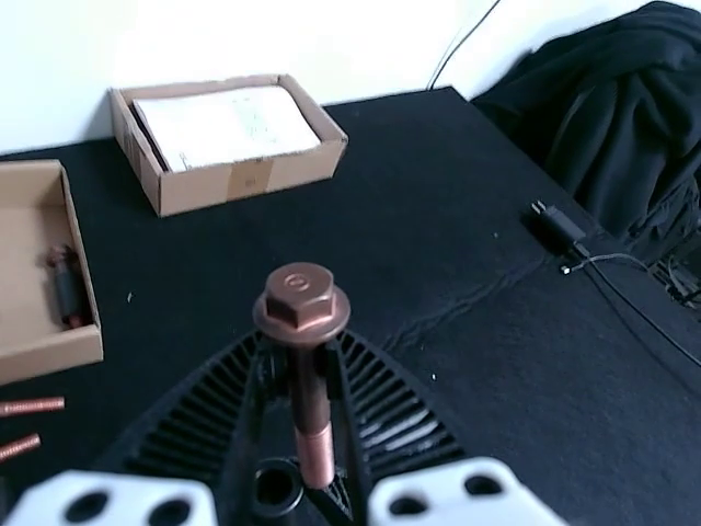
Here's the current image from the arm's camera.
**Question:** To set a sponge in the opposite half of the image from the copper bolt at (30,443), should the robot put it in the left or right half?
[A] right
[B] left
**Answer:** [A]

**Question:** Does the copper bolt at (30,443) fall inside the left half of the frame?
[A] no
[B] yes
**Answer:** [B]

